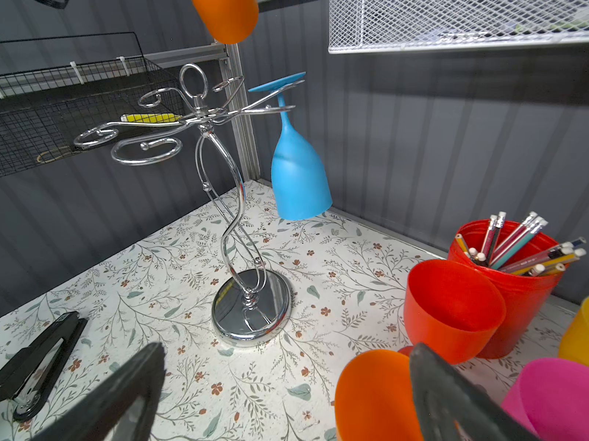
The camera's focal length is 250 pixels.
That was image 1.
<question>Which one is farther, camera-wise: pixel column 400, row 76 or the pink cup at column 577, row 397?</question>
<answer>pixel column 400, row 76</answer>
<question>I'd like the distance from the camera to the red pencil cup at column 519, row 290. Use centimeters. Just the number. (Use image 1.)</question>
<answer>28.1</answer>
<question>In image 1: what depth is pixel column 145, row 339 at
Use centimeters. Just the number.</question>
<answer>43.0</answer>
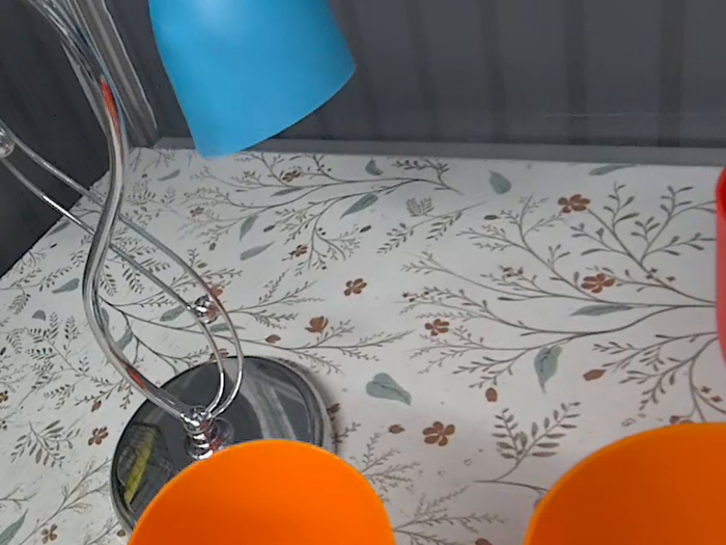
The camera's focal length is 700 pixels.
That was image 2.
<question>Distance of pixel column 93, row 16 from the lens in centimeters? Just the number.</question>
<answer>76.5</answer>
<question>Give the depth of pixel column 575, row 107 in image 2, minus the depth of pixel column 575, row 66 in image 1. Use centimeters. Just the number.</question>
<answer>29.7</answer>
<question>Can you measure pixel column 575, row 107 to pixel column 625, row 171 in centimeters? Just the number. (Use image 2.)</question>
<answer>8.0</answer>
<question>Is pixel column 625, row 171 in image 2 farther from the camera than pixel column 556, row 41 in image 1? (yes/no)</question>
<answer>Yes.</answer>
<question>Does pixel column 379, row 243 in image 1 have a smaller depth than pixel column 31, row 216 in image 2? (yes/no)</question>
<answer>Yes.</answer>
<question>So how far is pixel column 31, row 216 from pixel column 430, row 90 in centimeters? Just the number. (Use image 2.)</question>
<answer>44.3</answer>
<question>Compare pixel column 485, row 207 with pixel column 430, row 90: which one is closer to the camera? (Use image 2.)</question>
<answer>pixel column 485, row 207</answer>
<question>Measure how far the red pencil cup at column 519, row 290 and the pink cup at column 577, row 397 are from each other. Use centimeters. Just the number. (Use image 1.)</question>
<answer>10.2</answer>
